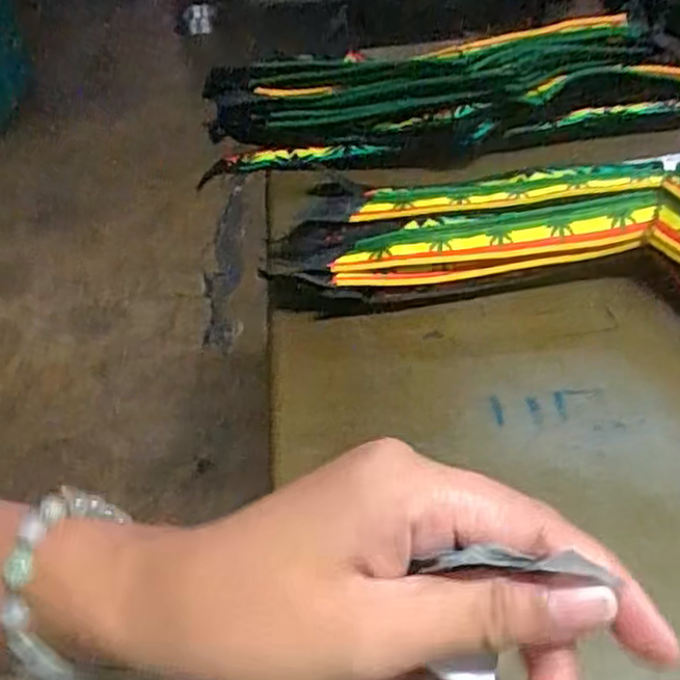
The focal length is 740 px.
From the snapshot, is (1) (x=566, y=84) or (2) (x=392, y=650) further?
(1) (x=566, y=84)

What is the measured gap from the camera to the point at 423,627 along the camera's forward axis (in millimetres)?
172

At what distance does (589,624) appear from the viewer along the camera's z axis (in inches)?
6.80

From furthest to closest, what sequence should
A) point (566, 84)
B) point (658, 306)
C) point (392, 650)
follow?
point (566, 84), point (658, 306), point (392, 650)

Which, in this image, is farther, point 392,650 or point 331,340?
point 331,340

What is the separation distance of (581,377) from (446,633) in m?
0.211

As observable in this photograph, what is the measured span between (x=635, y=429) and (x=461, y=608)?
0.188m

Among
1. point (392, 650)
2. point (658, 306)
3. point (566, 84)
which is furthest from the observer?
point (566, 84)

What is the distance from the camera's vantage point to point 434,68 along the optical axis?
479 millimetres

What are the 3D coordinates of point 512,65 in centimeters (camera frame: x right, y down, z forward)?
(10.9, -17.4, 46.7)

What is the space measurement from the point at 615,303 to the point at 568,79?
0.603ft

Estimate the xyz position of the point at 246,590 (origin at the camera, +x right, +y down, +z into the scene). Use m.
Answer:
(-0.022, 0.060, 0.177)

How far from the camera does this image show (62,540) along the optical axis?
0.222m

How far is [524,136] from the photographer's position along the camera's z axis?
49.7cm

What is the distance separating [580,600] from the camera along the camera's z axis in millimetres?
173

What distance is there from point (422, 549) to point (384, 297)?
0.226 metres

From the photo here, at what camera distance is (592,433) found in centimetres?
32.9

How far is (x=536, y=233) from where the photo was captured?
0.388 metres

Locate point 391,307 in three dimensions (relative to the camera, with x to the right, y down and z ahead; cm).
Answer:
(2.8, -1.7, 39.5)

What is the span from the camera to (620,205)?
38.7 centimetres

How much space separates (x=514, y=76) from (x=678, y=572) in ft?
1.051

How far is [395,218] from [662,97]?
252 millimetres
